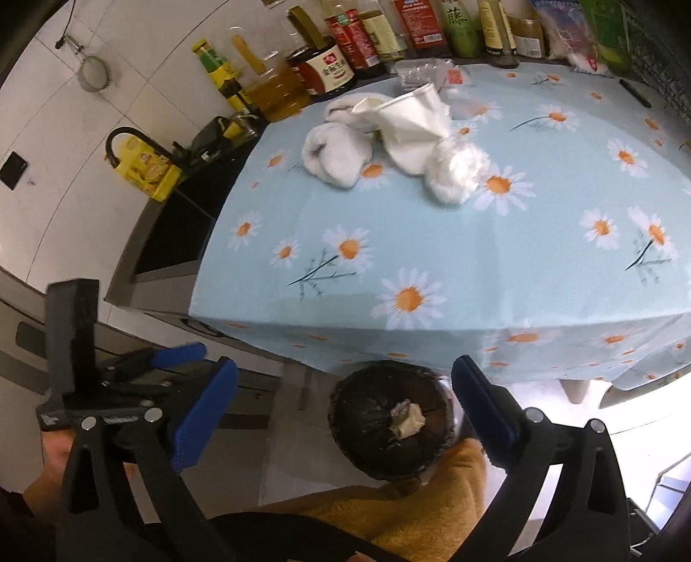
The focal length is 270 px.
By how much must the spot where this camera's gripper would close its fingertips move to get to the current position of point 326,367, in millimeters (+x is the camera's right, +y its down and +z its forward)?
(-38, 145, 448)

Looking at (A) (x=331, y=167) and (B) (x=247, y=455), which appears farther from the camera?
(B) (x=247, y=455)

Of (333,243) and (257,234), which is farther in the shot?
(257,234)

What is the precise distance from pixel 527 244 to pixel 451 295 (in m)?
0.074

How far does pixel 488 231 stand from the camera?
7.13 inches

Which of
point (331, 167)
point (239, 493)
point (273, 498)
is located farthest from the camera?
point (273, 498)

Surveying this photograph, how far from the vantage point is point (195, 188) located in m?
0.651

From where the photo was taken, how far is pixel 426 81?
251mm

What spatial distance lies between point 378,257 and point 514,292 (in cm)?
11.2

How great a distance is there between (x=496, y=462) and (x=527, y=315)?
118mm

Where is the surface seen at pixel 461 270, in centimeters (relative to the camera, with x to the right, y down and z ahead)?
(8.8, -1.2, 18.1)

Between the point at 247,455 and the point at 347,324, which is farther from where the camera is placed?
the point at 247,455

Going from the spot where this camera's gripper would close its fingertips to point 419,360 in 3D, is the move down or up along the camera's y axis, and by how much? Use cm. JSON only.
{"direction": "down", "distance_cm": 5.8}

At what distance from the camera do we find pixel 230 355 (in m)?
0.968

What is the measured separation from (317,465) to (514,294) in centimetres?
113.1

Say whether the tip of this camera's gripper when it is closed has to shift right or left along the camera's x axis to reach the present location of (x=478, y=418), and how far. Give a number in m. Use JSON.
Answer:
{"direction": "right", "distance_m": 0.049}

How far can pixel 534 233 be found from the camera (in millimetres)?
162

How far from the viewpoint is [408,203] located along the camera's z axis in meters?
0.226

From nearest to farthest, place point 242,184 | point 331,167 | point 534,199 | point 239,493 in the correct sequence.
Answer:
point 534,199 → point 331,167 → point 242,184 → point 239,493

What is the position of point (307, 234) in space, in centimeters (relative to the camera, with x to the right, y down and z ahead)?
(-3.6, -5.4, 26.9)

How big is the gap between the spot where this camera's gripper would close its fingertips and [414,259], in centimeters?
10.9

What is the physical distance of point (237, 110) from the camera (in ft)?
1.536

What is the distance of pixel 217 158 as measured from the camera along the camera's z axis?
1.792 feet

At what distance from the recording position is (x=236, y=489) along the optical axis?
87.7 cm

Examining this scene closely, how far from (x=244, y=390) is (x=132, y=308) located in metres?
0.678

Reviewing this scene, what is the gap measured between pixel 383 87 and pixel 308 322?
394 mm

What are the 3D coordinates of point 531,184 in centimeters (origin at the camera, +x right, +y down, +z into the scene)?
(16.5, -8.9, 17.5)
